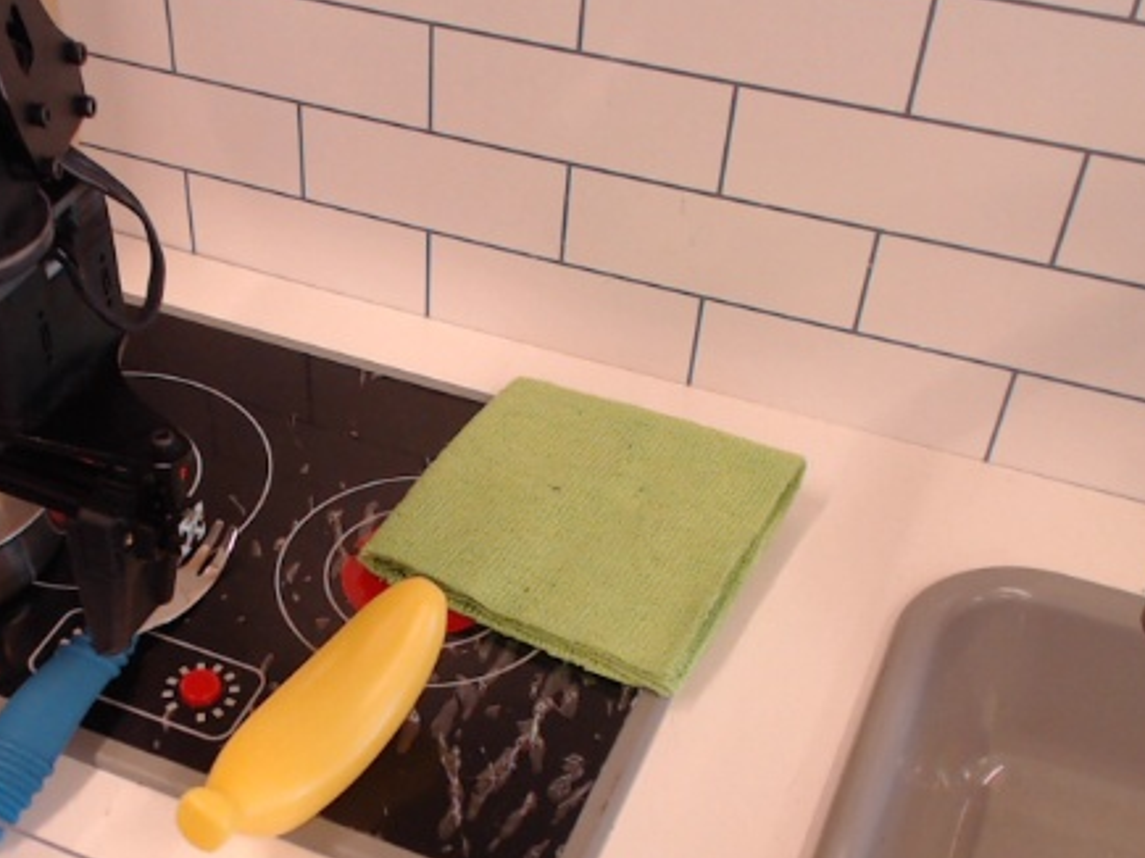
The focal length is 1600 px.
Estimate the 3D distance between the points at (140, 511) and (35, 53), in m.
0.100
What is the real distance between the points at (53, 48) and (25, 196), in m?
0.031
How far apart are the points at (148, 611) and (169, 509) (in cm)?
4.4
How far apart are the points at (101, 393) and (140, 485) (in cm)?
2.5
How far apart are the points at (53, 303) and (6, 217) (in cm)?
2.8
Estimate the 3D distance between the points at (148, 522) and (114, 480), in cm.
1.2
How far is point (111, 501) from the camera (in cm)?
36.2
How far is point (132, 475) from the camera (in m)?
0.363
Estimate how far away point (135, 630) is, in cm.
38.4
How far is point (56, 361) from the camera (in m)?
0.361
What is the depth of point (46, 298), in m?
0.350
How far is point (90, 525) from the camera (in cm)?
36.0
